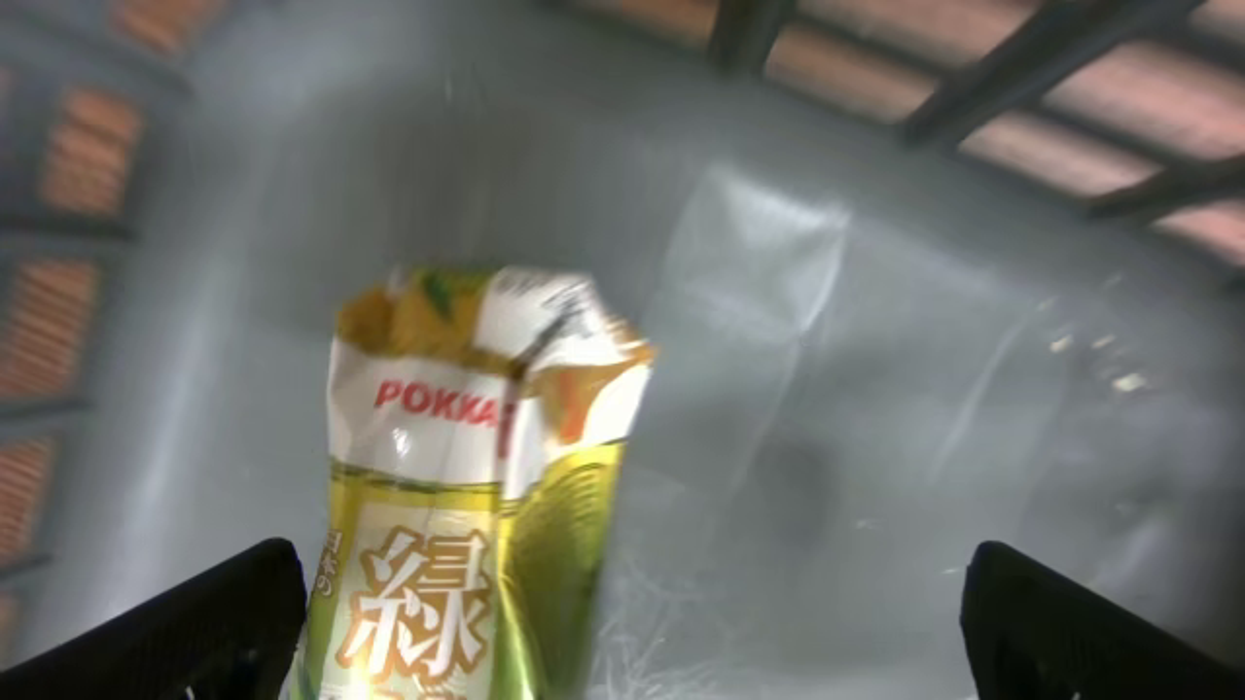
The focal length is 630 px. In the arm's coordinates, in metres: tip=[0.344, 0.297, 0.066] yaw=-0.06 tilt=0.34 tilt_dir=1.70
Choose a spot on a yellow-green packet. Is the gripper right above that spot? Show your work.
Yellow-green packet: at (491, 370)
Going straight down, the gripper lands at: (633, 482)
Gap right in the image ≈ -0.020 m
Gap up in the image ≈ 0.030 m
Image right, in the arm's axes = (cos(yaw), sin(yaw)) = (cos(-0.06), sin(-0.06)) = (0.998, -0.060)
Image up, in the arm's axes = (-sin(yaw), cos(yaw)) = (0.060, 0.998)
Move = gap right × image right + gap up × image up = -0.020 × (0.998, -0.060) + 0.030 × (0.060, 0.998) = (-0.018, 0.031) m
Target = tip + move = (0.344, 0.297) + (-0.018, 0.031) = (0.326, 0.328) m
Length of the move = √((-0.018)² + 0.031²) = 0.036 m
Lined up (within 0.02 m)? 0.036 ≥ 0.02, so no
